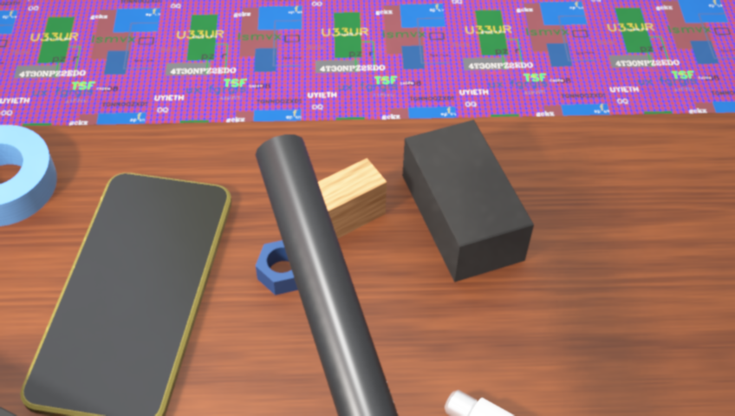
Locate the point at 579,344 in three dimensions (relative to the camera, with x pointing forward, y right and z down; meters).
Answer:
(0.515, 0.112, 0.072)

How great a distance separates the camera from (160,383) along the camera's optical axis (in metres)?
0.489

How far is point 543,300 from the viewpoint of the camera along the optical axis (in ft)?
1.742

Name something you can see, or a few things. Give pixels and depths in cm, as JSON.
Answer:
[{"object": "phone", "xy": [129, 300], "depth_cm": 51.9}, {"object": "box", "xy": [465, 200], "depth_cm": 52.6}]

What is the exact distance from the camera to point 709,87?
1818mm

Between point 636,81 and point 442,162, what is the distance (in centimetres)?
138.2

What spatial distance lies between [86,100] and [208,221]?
4.326ft

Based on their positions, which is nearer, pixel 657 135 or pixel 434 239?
pixel 434 239

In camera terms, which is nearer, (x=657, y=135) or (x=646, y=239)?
(x=646, y=239)

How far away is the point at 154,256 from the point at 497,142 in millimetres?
218

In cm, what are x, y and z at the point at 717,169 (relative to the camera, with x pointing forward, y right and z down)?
(58.8, 21.2, -2.3)

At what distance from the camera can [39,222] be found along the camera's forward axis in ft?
1.835

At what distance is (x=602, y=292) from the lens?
534 mm

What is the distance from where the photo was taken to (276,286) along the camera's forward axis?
52.4 centimetres

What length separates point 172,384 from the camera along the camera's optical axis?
0.491m

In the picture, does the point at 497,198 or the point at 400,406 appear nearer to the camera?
the point at 400,406

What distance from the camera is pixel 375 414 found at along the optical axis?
0.357 meters

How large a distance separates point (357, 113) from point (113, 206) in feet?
4.039
